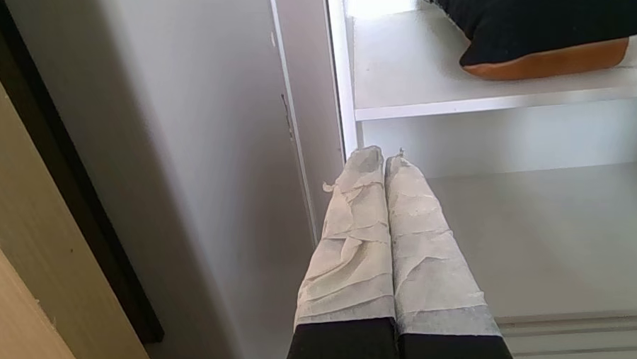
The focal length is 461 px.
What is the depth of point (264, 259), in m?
0.53
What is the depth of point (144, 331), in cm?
62.4
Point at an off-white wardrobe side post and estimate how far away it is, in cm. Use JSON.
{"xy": [299, 99], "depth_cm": 40.7}
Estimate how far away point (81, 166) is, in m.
0.46
